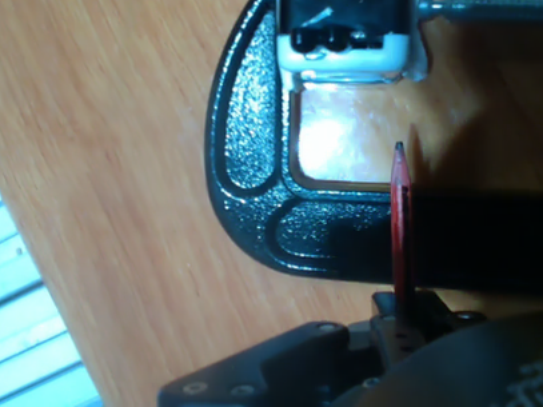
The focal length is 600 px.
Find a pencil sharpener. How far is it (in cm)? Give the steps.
Position in the image: (350, 42)
Edge pixels: (277, 9), (416, 1)
Span in pixels = sqrt((416 - 277)^2 + (9 - 1)^2) = 139 px
Physical span ≈ 4.8 cm
Depth = focal length * physical span / span in pixels = 600 * 4.8 / 139 = 20.7 cm
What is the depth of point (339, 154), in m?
0.290
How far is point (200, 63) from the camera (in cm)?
29.3
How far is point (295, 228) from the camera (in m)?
0.282
